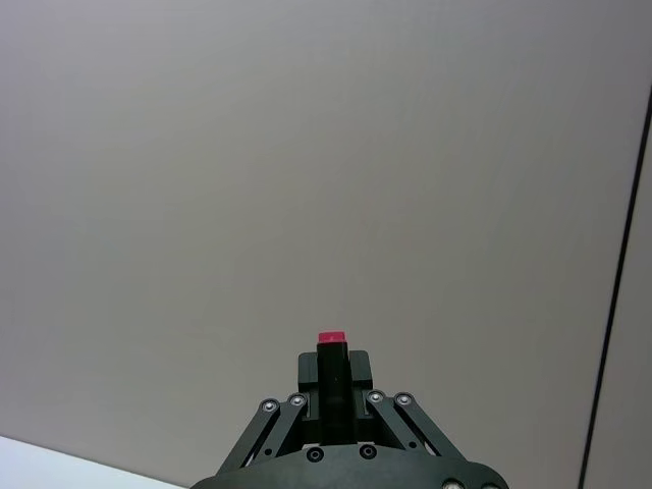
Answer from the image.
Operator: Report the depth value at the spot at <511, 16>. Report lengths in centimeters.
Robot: 29.2 centimeters
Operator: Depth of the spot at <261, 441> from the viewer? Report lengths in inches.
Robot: 4.9 inches
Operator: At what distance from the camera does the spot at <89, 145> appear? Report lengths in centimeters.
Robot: 41.4 centimeters
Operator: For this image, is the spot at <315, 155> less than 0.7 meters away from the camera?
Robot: Yes
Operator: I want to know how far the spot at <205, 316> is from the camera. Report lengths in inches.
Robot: 16.4 inches
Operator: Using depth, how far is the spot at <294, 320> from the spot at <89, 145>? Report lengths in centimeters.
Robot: 28.1 centimeters
